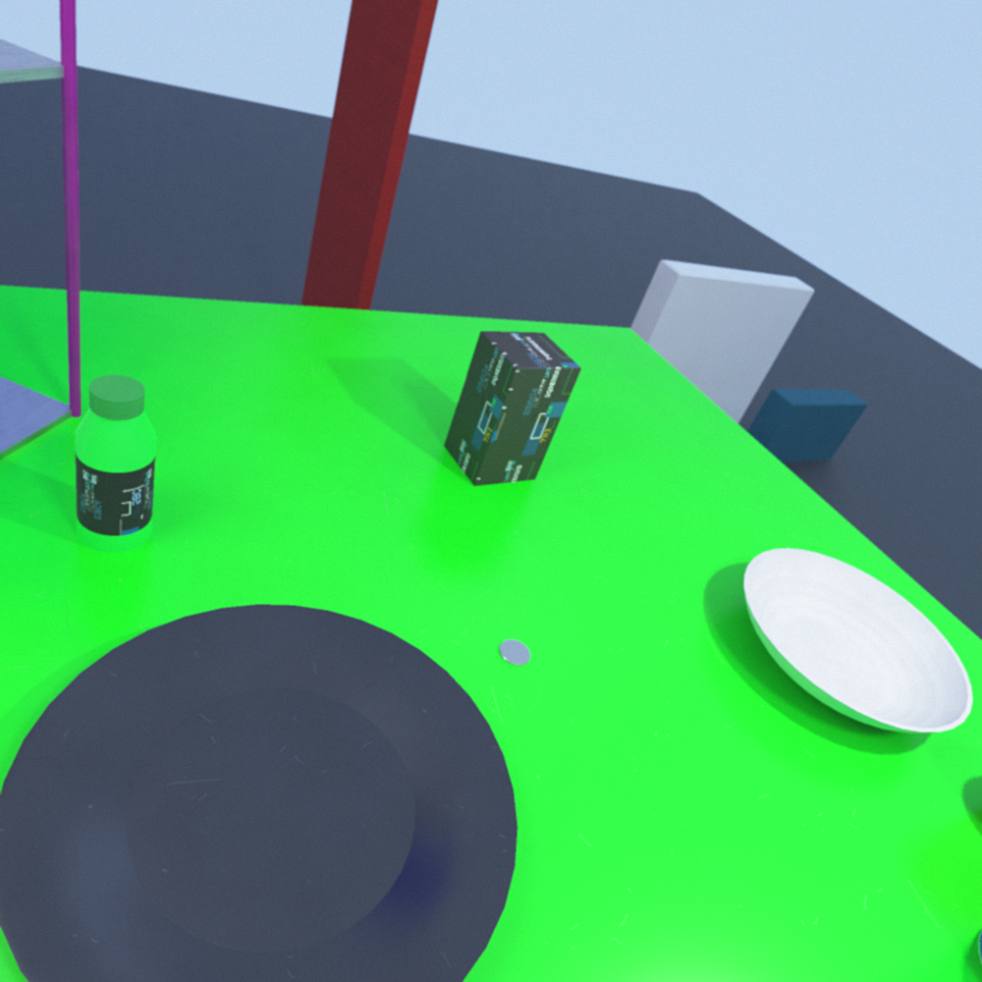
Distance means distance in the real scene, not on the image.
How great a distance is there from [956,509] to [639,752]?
268.7 centimetres

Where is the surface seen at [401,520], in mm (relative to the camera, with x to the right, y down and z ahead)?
(-73, 24, 614)

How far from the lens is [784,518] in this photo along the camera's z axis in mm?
806

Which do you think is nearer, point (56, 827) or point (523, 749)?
point (56, 827)

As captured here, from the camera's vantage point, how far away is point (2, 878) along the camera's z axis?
32.0 centimetres

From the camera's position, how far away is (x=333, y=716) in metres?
0.448

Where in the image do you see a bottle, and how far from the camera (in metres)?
(115, 466), 0.460 metres

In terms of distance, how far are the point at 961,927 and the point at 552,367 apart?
47.1 cm

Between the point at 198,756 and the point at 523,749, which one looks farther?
the point at 523,749

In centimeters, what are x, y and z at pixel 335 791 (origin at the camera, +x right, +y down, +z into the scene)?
(-8.4, 16.2, 41.1)

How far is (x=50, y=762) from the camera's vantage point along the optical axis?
0.367 m

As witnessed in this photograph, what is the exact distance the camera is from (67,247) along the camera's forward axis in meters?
0.517

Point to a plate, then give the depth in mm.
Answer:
(257, 810), 390 mm

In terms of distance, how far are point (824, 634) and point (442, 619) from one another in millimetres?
344

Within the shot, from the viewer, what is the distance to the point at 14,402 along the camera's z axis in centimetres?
57.9

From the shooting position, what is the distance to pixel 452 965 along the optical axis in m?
0.347

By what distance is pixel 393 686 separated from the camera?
468mm

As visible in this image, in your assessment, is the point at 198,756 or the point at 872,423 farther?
the point at 872,423

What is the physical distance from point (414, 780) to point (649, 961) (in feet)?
0.502
